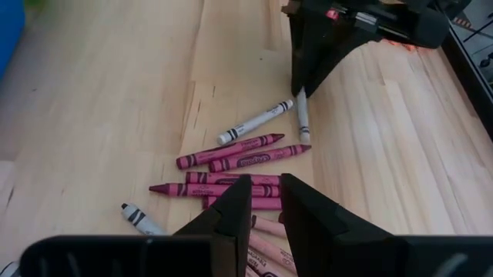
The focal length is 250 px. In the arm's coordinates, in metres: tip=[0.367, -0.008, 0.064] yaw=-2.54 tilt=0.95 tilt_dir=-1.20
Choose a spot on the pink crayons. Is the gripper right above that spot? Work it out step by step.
Pink crayons: at (231, 163)
Spot straight below the gripper: (227, 221)
Offset right in the image ≈ 0.000 m
Offset up in the image ≈ 0.040 m
Image right, in the arm's axes = (cos(yaw), sin(yaw)) = (cos(-2.54), sin(-2.54)) = (-0.824, -0.566)
Image up, in the arm's axes = (-sin(yaw), cos(yaw)) = (0.566, -0.824)
Move = offset right × image right + offset up × image up = 0.000 × (-0.824, -0.566) + 0.040 × (0.566, -0.824) = (0.023, -0.033) m
Target = tip + move = (0.367, -0.008) + (0.023, -0.033) = (0.390, -0.041) m
Distance to move = √(0.023² + (-0.033)²) = 0.040 m
Lined up (within 0.02 m)? 0.040 ≥ 0.02, so no
